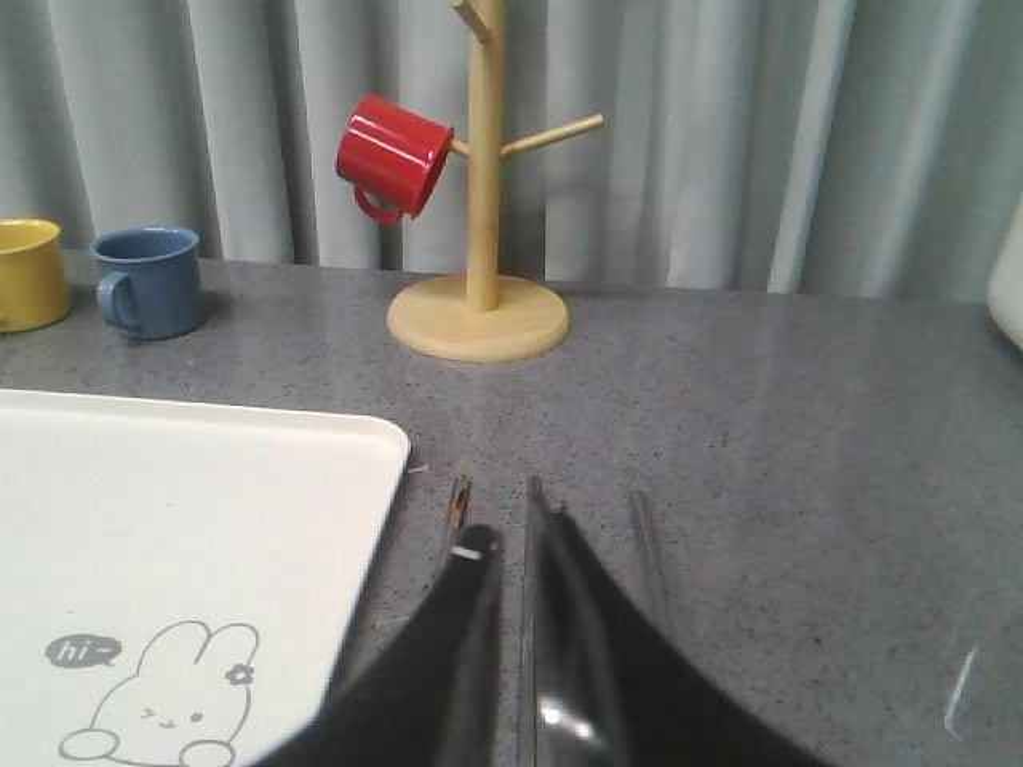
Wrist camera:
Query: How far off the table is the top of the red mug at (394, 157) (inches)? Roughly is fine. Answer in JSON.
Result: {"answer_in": 6}
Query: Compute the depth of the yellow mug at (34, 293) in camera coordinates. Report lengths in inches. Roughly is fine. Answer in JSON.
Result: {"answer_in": 24}
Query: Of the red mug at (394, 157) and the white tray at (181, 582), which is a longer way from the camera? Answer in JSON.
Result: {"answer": "red mug"}
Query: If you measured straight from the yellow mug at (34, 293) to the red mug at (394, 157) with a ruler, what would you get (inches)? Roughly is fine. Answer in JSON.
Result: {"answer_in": 12}
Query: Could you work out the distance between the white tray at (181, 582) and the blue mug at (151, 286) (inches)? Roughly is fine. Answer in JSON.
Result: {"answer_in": 11}
